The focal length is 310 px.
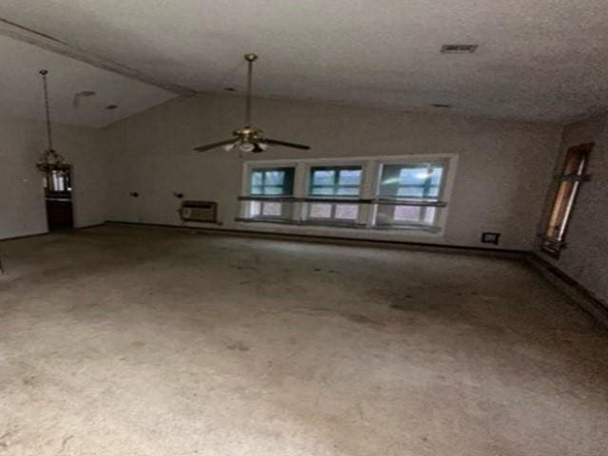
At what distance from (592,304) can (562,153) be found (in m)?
2.40

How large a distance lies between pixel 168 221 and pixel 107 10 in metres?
4.91

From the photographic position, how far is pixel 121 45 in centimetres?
335

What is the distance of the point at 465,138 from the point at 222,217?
186 inches

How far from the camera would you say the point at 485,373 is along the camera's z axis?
6.56ft

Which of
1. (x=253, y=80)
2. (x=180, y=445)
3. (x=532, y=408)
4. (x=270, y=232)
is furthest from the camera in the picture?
(x=270, y=232)

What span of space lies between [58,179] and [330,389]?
754 centimetres

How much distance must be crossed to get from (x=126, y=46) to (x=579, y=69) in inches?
164

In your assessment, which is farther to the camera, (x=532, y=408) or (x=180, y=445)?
(x=532, y=408)

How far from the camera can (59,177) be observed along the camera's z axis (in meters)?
6.62

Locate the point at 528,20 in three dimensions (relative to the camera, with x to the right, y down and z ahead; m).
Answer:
(1.22, -1.13, 1.67)

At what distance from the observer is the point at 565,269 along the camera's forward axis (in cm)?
377

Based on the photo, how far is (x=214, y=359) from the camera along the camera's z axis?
2051 millimetres

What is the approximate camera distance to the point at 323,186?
235 inches

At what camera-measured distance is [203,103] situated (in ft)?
20.3

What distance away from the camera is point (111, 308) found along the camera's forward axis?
9.02 feet

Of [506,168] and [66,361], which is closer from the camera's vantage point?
[66,361]

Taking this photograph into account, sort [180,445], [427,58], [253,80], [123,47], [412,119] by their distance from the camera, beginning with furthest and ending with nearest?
[412,119], [253,80], [123,47], [427,58], [180,445]

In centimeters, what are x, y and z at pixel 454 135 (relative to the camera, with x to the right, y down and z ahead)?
(240, -148, 492)

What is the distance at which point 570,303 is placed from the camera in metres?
3.24

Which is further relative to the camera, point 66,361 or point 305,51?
point 305,51

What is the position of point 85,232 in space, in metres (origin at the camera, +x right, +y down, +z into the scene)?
(-4.52, 0.09, 6.36)

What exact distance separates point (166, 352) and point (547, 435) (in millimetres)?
2223
